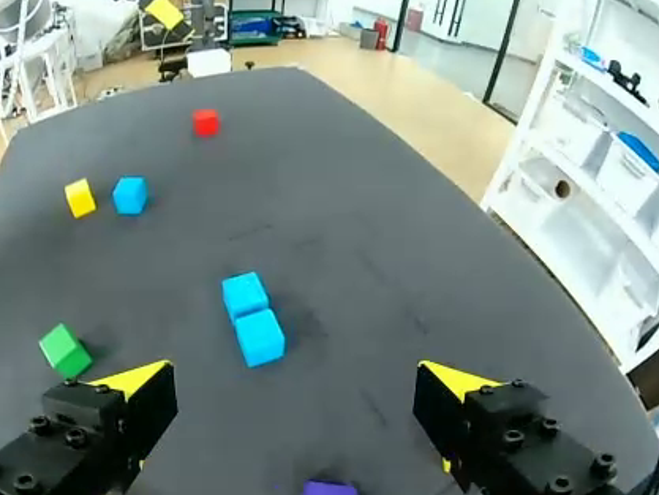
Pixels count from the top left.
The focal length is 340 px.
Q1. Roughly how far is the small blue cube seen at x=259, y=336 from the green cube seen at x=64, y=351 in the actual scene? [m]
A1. 0.160

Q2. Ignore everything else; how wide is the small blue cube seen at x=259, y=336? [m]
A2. 0.031

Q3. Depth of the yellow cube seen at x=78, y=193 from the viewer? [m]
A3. 0.321

